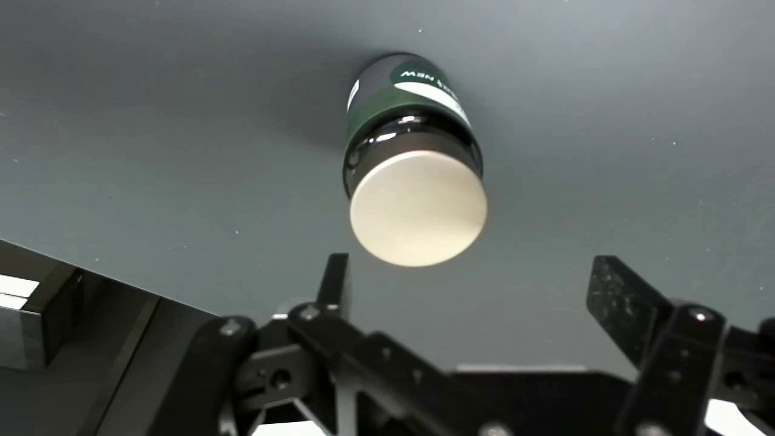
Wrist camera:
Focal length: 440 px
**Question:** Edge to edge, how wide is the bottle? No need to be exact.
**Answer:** 61 millimetres

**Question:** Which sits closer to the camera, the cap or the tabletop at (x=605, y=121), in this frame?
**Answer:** the cap

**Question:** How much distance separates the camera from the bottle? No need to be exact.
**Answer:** 165 millimetres

